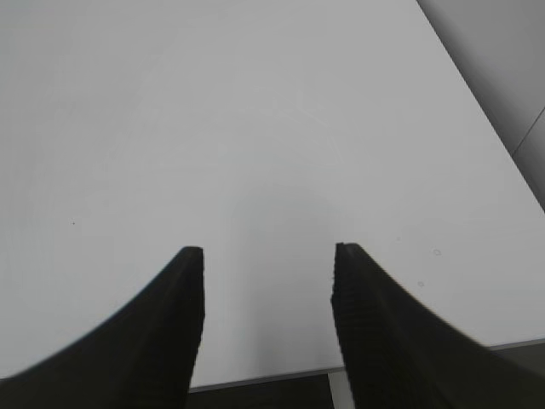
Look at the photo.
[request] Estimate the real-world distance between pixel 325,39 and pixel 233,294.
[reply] 37.5 cm.
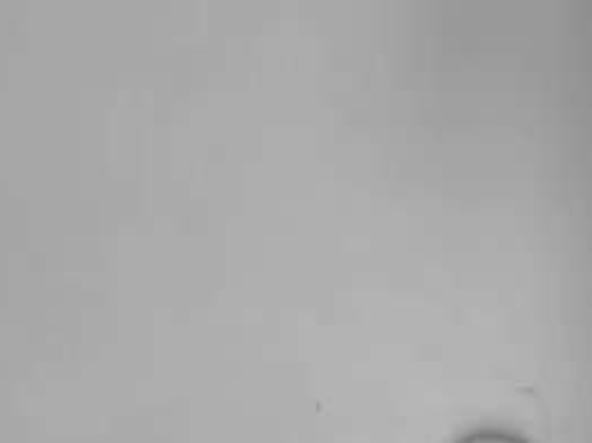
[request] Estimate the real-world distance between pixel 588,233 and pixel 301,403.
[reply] 9.4 cm.
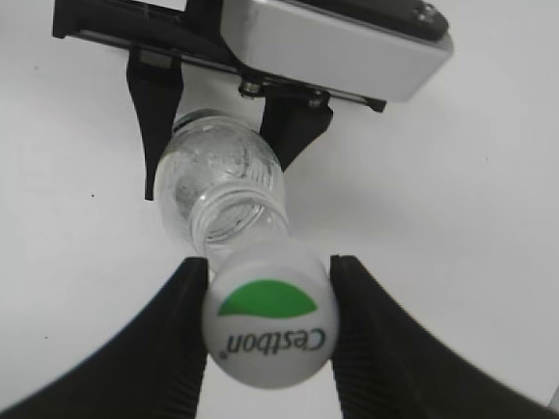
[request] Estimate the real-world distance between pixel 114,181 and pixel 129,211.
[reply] 2.1 cm.
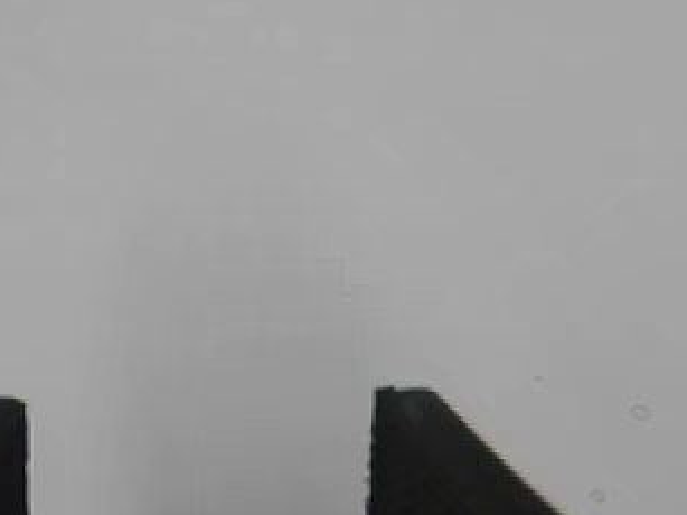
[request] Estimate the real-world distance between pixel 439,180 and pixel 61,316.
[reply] 16.1 cm.
